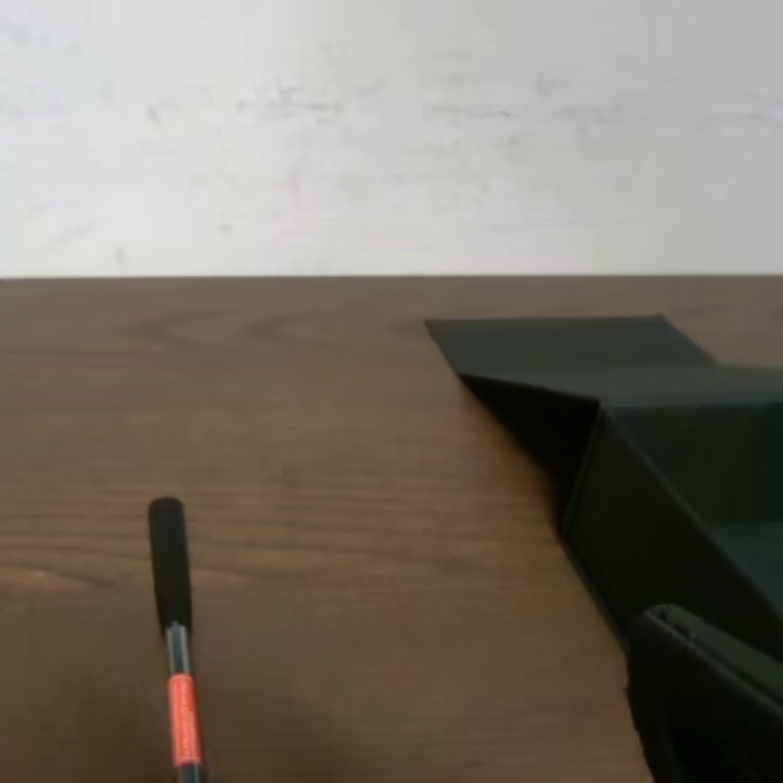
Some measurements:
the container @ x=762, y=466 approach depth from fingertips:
22.0 centimetres
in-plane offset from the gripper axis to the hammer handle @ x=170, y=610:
left 5.0 centimetres, then down 14.2 centimetres
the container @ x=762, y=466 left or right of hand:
right
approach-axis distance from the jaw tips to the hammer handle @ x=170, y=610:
15.7 centimetres
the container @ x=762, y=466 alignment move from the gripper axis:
right 23.1 centimetres, then down 11.0 centimetres
